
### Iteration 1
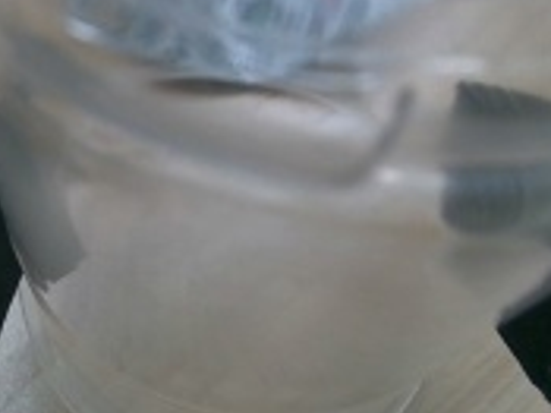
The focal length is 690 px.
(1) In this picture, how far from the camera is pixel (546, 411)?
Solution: Approximately 130mm
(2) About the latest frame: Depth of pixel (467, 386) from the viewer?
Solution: Approximately 130mm
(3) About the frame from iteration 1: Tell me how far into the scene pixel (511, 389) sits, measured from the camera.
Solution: Approximately 131mm

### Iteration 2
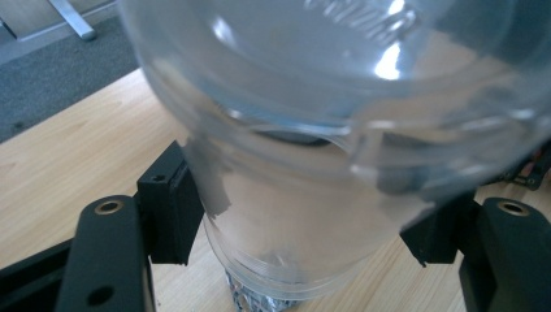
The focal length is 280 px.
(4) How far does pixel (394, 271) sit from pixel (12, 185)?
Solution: Approximately 452mm
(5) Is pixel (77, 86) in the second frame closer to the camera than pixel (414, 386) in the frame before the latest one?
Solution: No
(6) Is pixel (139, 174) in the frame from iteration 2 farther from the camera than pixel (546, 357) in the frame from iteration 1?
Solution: Yes
